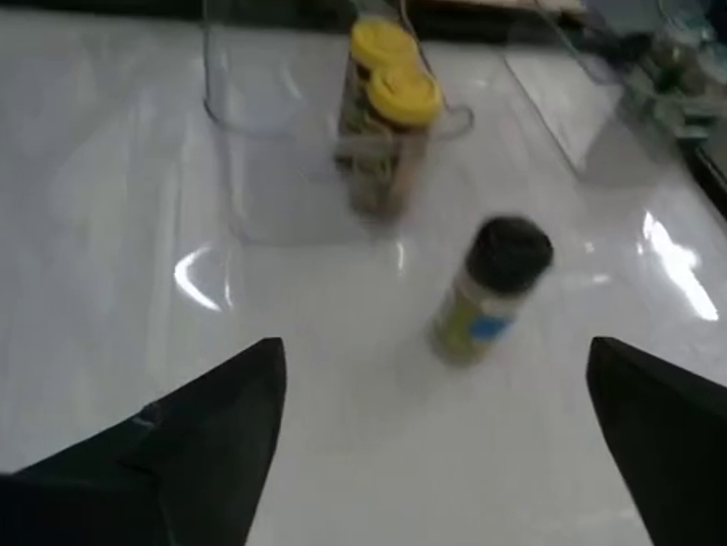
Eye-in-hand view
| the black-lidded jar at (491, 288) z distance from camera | 11.1 inches |
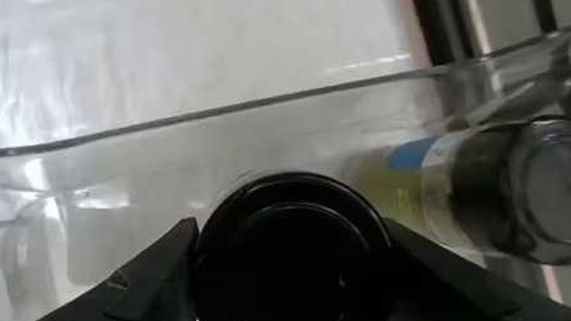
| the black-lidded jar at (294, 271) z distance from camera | 3.5 inches |
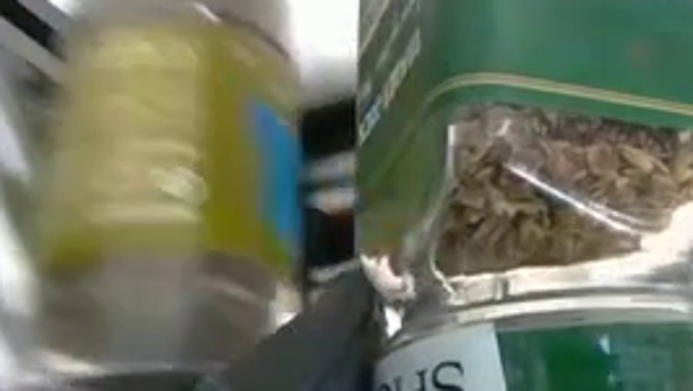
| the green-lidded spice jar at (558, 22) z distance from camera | 3.2 inches |
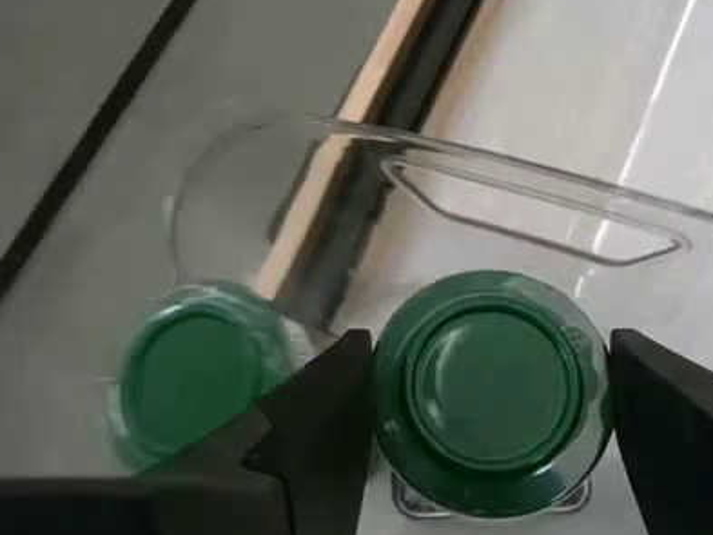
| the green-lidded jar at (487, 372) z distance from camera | 3.6 inches |
